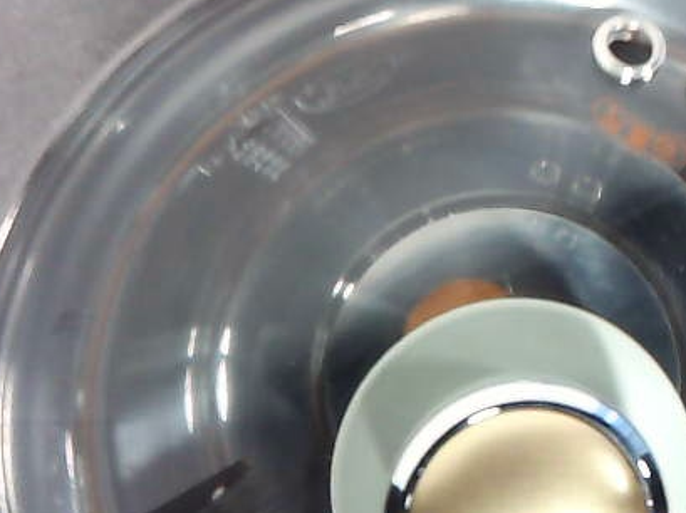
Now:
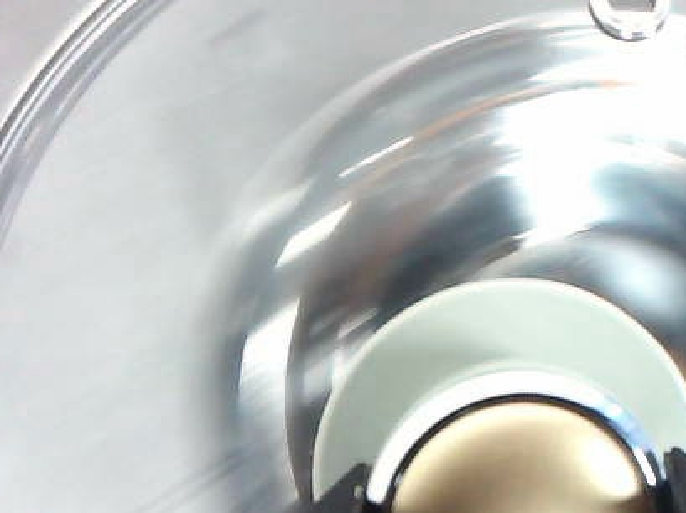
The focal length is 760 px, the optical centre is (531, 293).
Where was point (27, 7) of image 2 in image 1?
out of view
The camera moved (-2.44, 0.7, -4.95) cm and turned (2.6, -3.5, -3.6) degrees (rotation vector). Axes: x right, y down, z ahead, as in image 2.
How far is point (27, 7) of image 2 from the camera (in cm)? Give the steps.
Same point in image 1: out of view, so can't triangulate
Depth by eye ≈ 38.2 cm
